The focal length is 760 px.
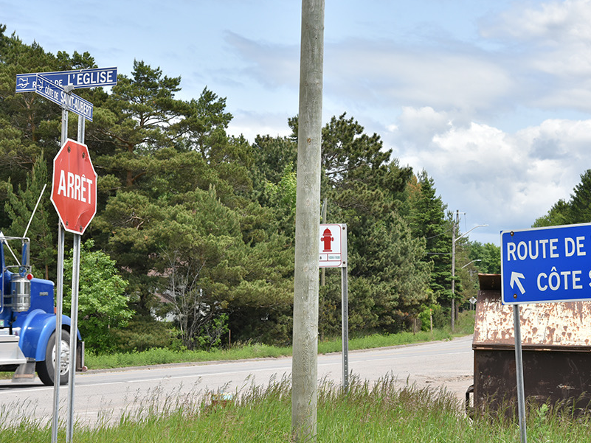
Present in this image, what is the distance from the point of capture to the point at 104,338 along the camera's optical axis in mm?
31243

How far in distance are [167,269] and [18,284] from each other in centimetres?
1832

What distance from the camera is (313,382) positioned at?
21.1ft

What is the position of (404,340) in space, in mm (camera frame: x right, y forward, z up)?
(6339, 44112, -6891)

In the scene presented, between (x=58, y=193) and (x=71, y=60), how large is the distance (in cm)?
3110

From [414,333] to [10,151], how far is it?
29710 mm

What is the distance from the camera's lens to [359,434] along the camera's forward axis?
256 inches

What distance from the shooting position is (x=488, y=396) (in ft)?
24.8

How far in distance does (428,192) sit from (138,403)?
66096 mm

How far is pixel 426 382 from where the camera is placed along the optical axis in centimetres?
1695

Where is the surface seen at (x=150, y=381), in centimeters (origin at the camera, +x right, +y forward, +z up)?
(-317, 1687, -351)

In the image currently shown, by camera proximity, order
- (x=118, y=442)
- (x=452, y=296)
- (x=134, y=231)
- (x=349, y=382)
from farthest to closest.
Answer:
1. (x=452, y=296)
2. (x=134, y=231)
3. (x=349, y=382)
4. (x=118, y=442)

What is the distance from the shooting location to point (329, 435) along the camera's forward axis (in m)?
6.41

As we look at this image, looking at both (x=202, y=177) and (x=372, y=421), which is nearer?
(x=372, y=421)

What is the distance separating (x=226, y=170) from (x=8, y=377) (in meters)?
19.8

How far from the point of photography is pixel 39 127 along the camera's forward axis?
3201 centimetres

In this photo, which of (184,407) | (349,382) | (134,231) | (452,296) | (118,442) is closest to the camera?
(118,442)

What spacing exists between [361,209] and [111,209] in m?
19.0

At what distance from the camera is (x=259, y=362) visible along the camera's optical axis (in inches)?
1018

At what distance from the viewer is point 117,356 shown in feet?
80.9

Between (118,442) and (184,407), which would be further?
(184,407)

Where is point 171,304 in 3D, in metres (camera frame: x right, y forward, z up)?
(-5.46, 33.86, -3.68)

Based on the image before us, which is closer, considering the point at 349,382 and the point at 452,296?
the point at 349,382
